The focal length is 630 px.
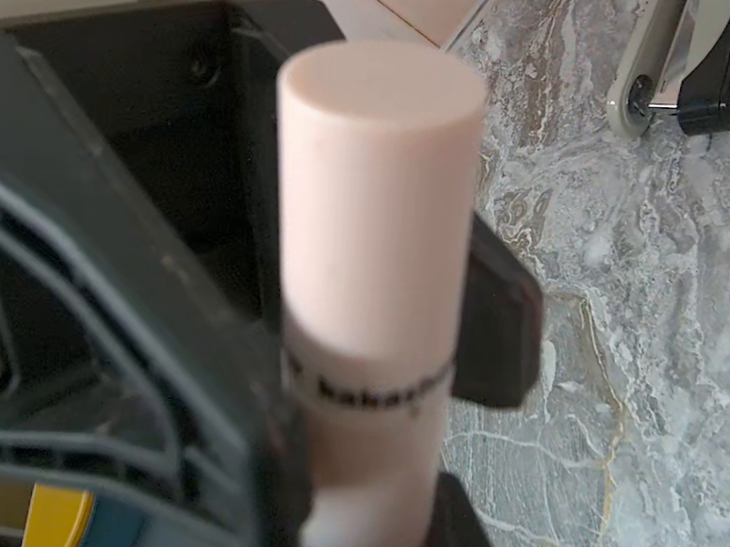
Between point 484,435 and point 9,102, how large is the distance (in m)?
0.364

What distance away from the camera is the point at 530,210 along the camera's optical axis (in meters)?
0.433

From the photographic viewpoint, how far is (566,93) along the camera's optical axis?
438 millimetres

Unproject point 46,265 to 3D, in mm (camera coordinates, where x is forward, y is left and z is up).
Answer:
(78, 39, 1)

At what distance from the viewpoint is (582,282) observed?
0.381m

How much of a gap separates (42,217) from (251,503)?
0.126 feet

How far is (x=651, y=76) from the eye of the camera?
35.2 centimetres

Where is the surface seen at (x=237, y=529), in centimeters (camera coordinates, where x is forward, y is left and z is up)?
(6.8, 1.3, -2.3)

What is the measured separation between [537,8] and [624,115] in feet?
0.555

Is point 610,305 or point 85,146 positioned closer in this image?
point 85,146

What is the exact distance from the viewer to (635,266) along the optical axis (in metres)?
0.357

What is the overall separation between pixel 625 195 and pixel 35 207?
36.0 centimetres

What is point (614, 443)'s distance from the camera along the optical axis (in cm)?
33.7

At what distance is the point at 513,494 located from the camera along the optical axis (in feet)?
1.239

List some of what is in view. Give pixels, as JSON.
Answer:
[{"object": "lipstick", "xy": [375, 283]}]

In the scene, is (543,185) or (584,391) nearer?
(584,391)

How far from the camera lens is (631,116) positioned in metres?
0.374

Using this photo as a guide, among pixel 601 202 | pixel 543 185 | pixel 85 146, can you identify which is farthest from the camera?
pixel 543 185
